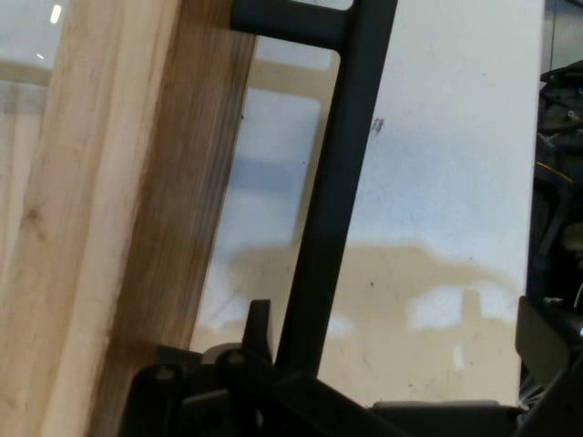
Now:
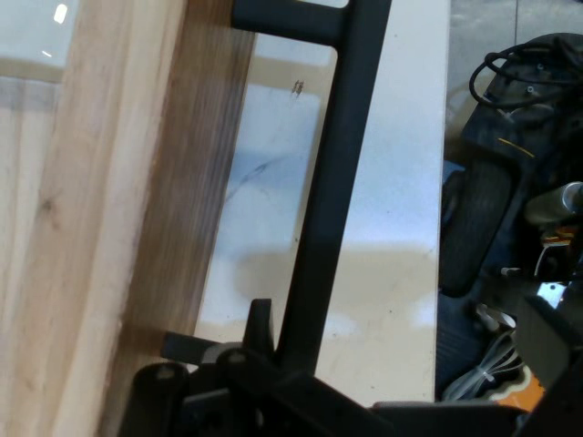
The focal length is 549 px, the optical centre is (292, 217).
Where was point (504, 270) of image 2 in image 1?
[546, 300]
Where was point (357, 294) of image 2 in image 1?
[437, 341]
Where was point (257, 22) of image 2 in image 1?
moved
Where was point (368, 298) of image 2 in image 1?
[448, 345]
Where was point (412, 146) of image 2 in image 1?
[498, 187]
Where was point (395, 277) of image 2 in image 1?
[478, 324]
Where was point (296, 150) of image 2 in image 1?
[375, 187]
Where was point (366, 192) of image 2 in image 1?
[449, 234]
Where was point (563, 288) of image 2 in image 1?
out of view
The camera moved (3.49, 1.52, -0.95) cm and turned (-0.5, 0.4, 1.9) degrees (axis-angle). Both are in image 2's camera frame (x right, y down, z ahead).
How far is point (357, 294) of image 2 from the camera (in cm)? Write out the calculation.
Same point in image 1: (437, 341)
Lens distortion: small
Corrected for the turn = (437, 341) rotated by (0.5, -0.4, -1.9) degrees = (437, 331)
Shift in x = 437 − 357 = 80 px
Pixels from centre = 437 − 292 = 145 px
Depth = (focal length × move right − pixels from centre × move ahead) / shift = (549 × 3.49 − 145 × (-0.95)) / 80 = (1916.01 − (-137.75)) / 80 = 2053.76 / 80 = 25.7 cm
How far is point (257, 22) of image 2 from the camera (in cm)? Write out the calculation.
Same point in image 1: it moved, so can't triangulate
Estimated depth ≈ 16.8 cm
